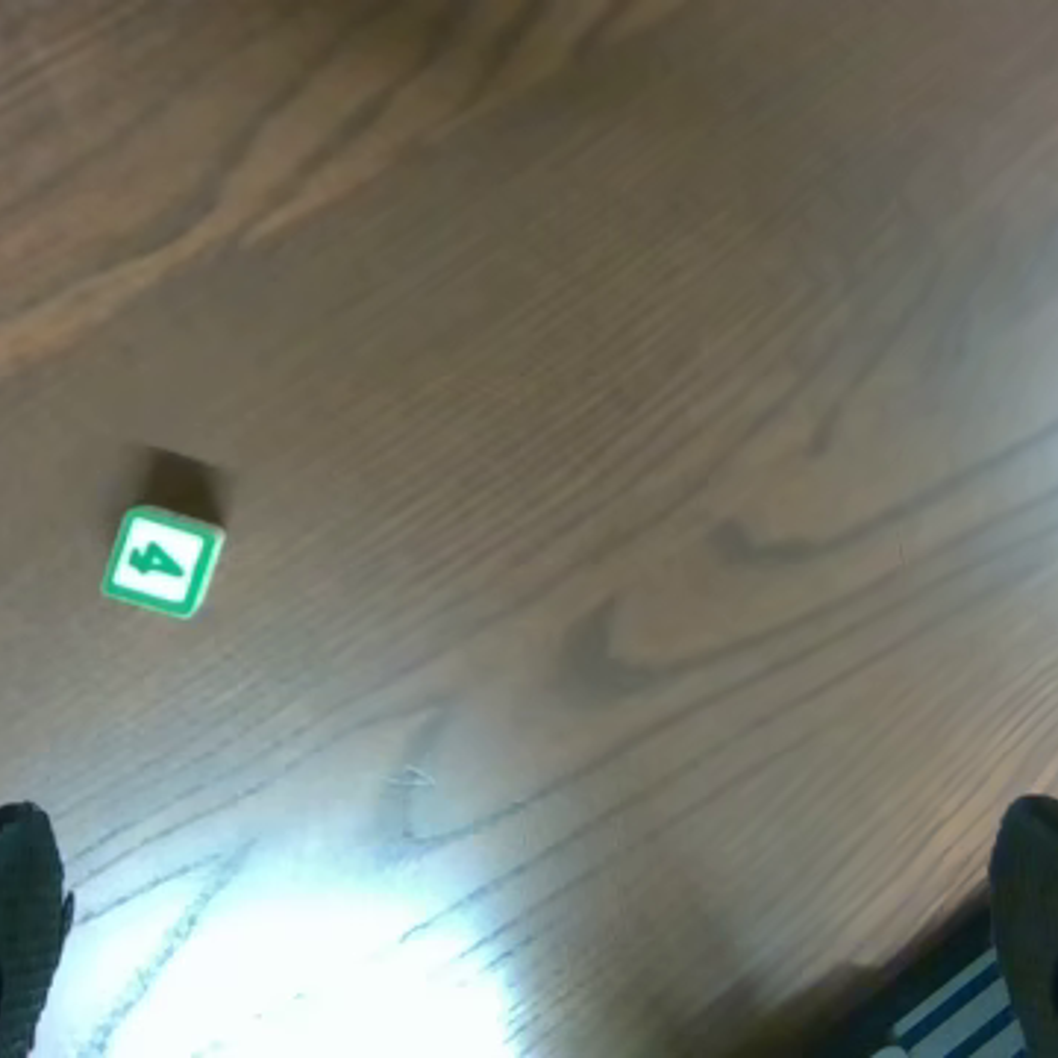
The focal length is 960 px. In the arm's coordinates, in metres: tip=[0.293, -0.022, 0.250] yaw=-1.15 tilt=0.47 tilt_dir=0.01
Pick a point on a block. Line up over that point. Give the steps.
Block: at (163, 559)
Going straight down, the gripper lands at: (375, 619)
Gap right in the image ≈ -0.069 m
Gap up in the image ≈ 0.023 m
Image right, in the arm's axes = (cos(yaw), sin(yaw)) = (cos(-1.15), sin(-1.15)) = (0.408, -0.913)
Image up, in the arm's axes = (-sin(yaw), cos(yaw)) = (0.913, 0.408)
Move = gap right * image right + gap up * image up = -0.069 * (0.408, -0.913) + 0.023 * (0.913, 0.408) = (-0.007, 0.072) m
Target = tip + move = (0.293, -0.022) + (-0.007, 0.072) = (0.286, 0.050) m
Distance to move = sqrt((-0.007)^2 + 0.072^2) = 0.072 m
Lined up before moving (within 0.02 m)? 0.072 >= 0.02, so no
